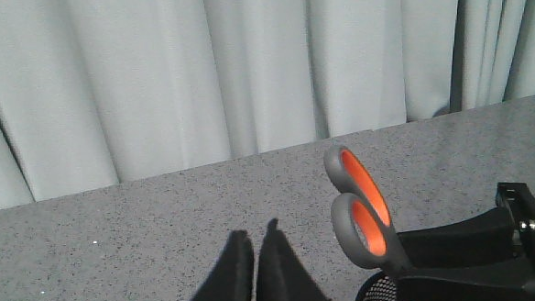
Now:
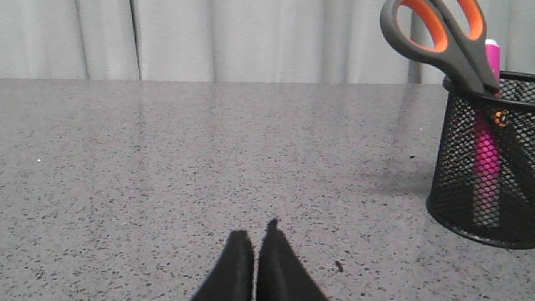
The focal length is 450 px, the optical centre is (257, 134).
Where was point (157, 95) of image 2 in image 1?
[55, 235]
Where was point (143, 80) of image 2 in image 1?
[36, 202]
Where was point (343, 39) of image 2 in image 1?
[247, 111]
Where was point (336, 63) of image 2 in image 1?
[244, 134]
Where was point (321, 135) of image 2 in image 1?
hidden
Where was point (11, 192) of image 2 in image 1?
out of view
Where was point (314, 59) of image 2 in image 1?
[220, 139]
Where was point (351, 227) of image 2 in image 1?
out of view
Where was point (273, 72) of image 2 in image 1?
[180, 158]
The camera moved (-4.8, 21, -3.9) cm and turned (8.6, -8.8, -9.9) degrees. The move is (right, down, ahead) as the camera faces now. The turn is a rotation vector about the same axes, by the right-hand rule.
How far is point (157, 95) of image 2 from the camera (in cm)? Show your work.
Same point in image 1: (55, 235)
Lens distortion: small
Without the rotation = (55, 235) rotated by (-8.6, 8.8, 9.9) degrees = (108, 270)
Shift in y = 270 - 95 = 175 px
Pixels from centre = 270 - 134 = 136 px
Depth = (focal length * move down - pixels from centre * move ahead) / shift = (450 * 21 - 136 * (-3.9)) / 175 = (9450 - (-530.4)) / 175 = 9980.4 / 175 = 57.0 cm
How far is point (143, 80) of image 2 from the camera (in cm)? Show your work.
Same point in image 1: (36, 202)
Lens distortion: small
Without the rotation = (36, 202) rotated by (-8.6, 8.8, 9.9) degrees = (98, 234)
Shift in y = 234 - 80 = 154 px
Pixels from centre = 234 - 134 = 100 px
Depth = (focal length * move down - pixels from centre * move ahead) / shift = (450 * 21 - 100 * (-3.9)) / 154 = (9450 - (-390)) / 154 = 9840 / 154 = 63.9 cm
